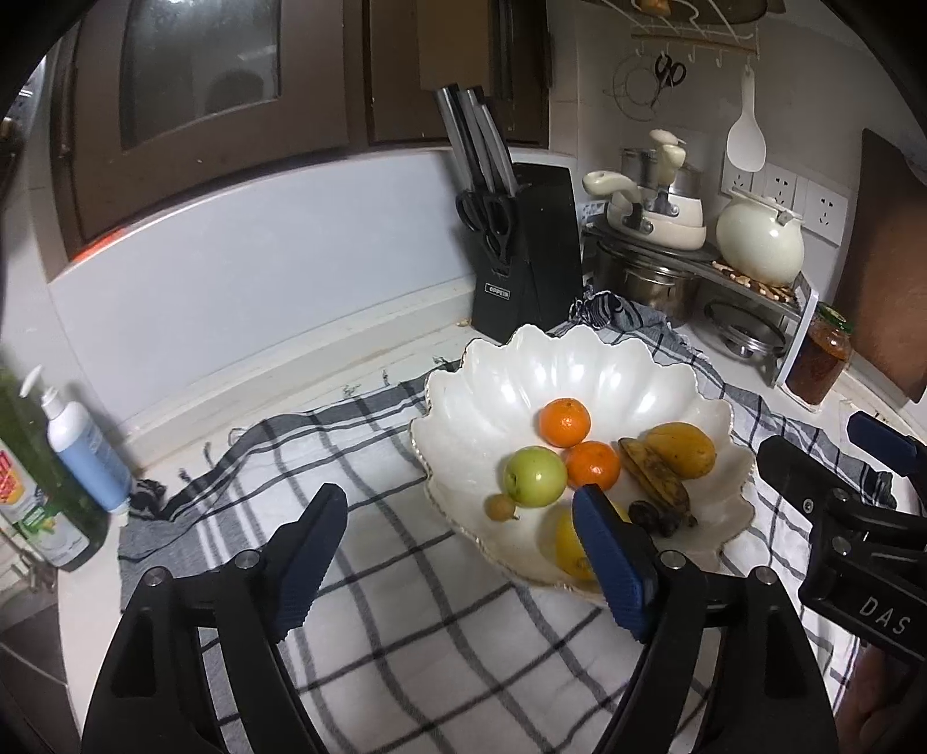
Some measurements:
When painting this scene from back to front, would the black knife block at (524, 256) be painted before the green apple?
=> yes
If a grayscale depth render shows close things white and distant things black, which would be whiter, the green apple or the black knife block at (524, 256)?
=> the green apple
